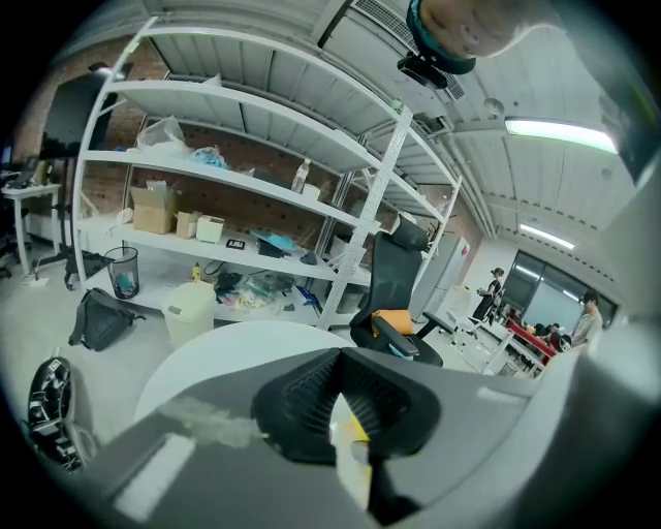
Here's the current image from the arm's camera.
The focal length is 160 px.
**Question:** Note to self: check how much farther pixel column 350, row 234 is from the camera than pixel column 218, row 324. Give it in m.
**Answer:** 0.74

**Question:** I'd like the distance from the camera to pixel column 358, row 285. Give it in m.
**Answer:** 1.39

**Question:** Looking at this photo, what's the depth of pixel column 276, row 181, in m?
**Answer:** 0.75

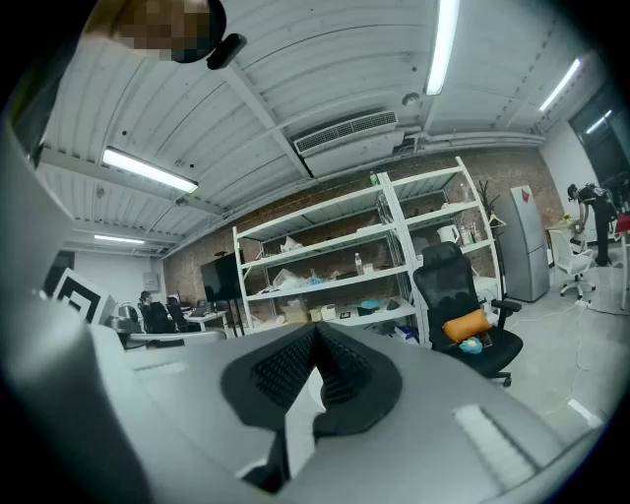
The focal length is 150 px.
**Question:** Note to self: check how much farther pixel column 242, row 305 is from the camera than pixel column 225, row 161. Give it in m.
**Answer:** 0.81

**Question:** I'd like the distance from the camera to pixel column 390, row 283. Give it in m.
**Answer:** 1.78

**Question:** Looking at this photo, what's the depth of pixel column 346, row 181, in m?
**Answer:** 2.07

